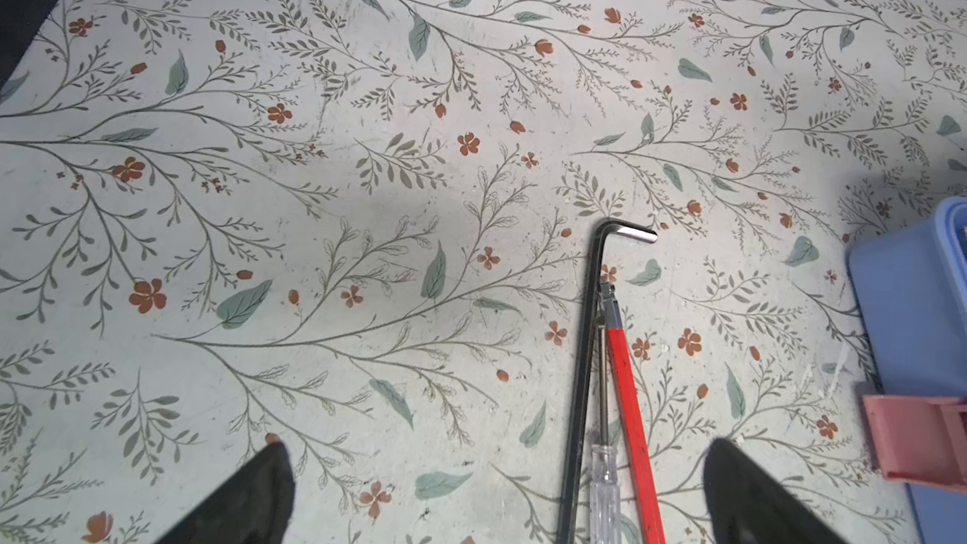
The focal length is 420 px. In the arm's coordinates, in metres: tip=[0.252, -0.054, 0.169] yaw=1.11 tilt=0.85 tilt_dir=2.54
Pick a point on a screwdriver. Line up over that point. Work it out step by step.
Screwdriver: pixel (605, 488)
Going straight down, the gripper lands at: (450, 427)
Gap right in the picture ≈ 0.090 m
Gap up in the picture ≈ -0.031 m
Picture right, in the arm's axes = (cos(yaw), sin(yaw)) = (cos(1.11), sin(1.11)) = (0.445, 0.896)
Picture up, in the arm's axes = (-sin(yaw), cos(yaw)) = (-0.896, 0.445)
Move = gap right · picture right + gap up · picture up = 0.090 · (0.445, 0.896) + (-0.031) · (-0.896, 0.445) = (0.068, 0.067) m
Target = tip + move = (0.252, -0.054) + (0.068, 0.067) = (0.320, 0.013) m
Length of the move = √(0.068² + 0.067²) = 0.095 m
Lined up to begin with (within 0.02 m)? 0.095 ≥ 0.02, so no
